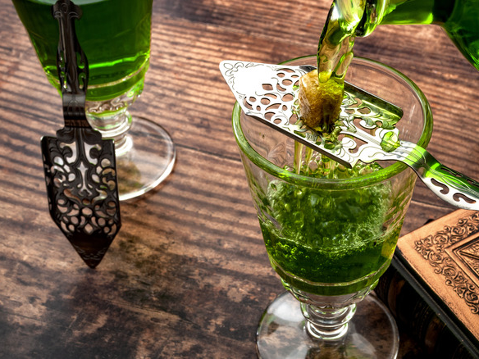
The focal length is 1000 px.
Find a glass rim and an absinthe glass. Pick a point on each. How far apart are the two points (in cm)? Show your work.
Glass rim: pixel (336, 181), depth ~ 40.6 cm
Absinthe glass: pixel (331, 228), depth ~ 43.8 cm
Offset across the image ~ 2.1 cm
Depth offset = 43.8 - 40.6 = 3.2 cm
Total distance = sqrt(offset across the image**2 + depth offset**2) = sqrt(2.1**2 + 3.2**2) = 3.8 cm
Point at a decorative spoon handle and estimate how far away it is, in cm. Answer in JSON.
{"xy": [472, 193], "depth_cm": 40.7}
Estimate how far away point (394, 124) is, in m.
0.46
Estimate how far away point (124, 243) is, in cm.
56.3
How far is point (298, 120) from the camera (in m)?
0.44
